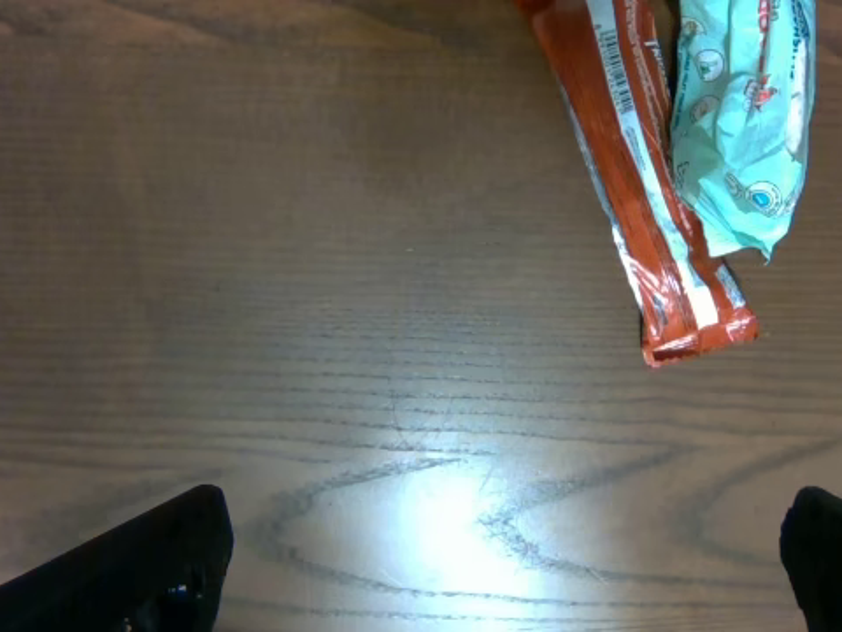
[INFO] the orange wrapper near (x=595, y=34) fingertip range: 7in.
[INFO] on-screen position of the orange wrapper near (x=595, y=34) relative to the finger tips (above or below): Above.
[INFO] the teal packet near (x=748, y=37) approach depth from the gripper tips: 6in.
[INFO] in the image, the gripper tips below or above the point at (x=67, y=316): Below.
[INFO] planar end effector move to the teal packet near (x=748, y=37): 4in right, 3in up.
